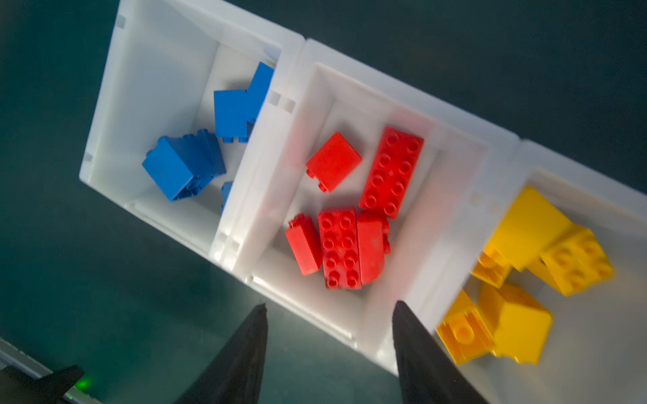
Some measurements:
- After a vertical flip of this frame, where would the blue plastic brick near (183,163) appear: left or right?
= left
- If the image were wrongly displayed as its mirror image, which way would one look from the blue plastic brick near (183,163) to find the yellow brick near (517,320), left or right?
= left
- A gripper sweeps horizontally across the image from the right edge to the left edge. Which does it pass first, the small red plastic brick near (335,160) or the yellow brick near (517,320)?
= the yellow brick
